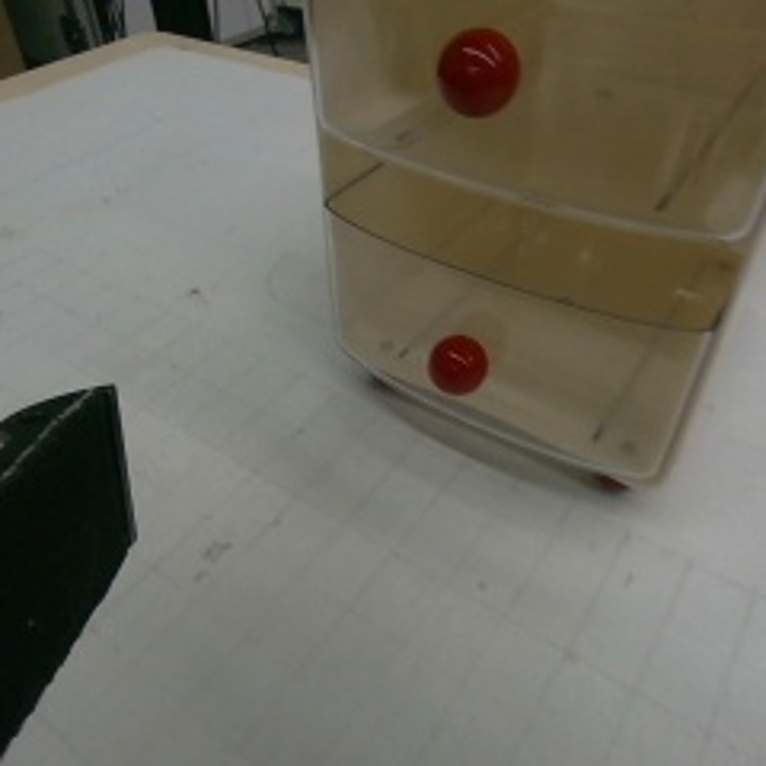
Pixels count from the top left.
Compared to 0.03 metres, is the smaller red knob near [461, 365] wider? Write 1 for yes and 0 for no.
0

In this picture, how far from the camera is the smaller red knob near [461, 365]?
19.5 centimetres

